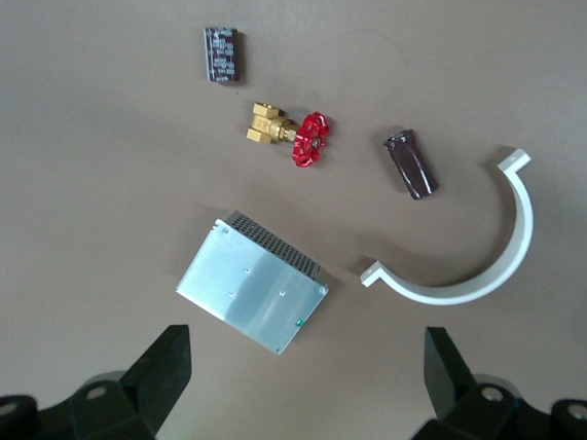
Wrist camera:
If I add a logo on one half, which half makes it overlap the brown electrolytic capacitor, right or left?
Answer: right
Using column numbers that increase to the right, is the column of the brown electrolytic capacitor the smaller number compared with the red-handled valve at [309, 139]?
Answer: no
